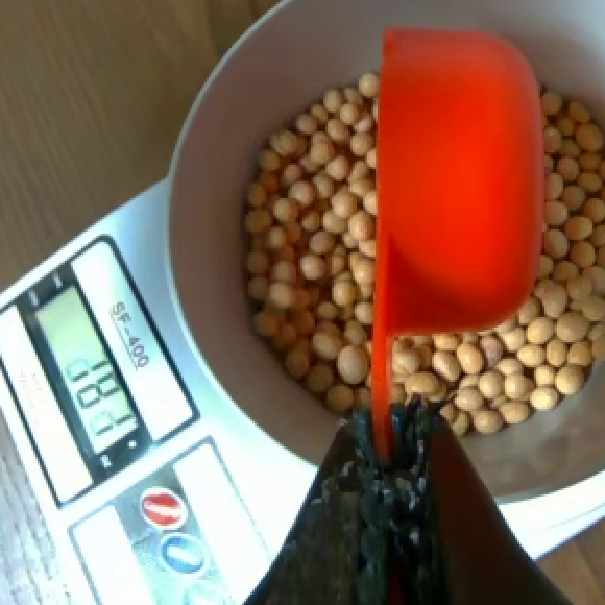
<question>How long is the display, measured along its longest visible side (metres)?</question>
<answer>My estimate is 0.050 m.</answer>
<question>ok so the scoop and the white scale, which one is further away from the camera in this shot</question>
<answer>That would be the white scale.</answer>
